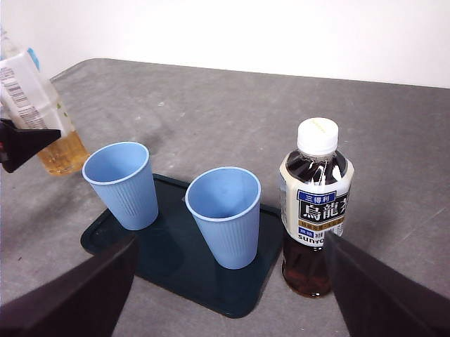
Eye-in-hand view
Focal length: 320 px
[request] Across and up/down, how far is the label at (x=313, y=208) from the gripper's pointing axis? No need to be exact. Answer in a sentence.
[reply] The alignment correction needed for the label at (x=313, y=208) in the gripper's frame is 7 cm to the right and 6 cm down.
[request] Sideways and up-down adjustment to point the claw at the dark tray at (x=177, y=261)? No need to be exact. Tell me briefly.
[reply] Just 7 cm to the left and 19 cm down.
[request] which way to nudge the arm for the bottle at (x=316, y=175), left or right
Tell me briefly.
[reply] Right.
